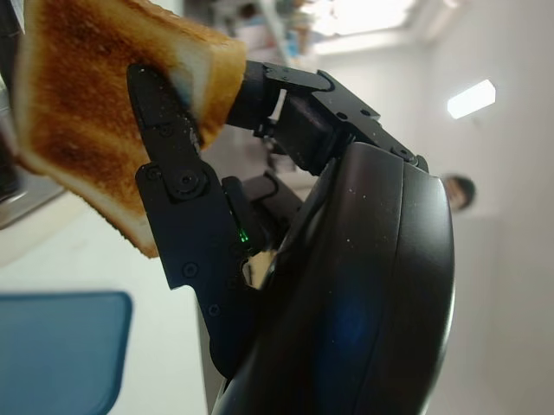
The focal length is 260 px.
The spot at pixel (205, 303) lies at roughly 2.7 in from the camera.
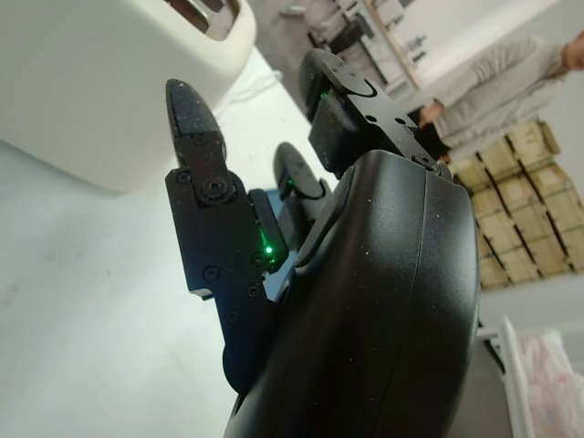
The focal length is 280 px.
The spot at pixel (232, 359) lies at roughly 2.5 in from the camera.
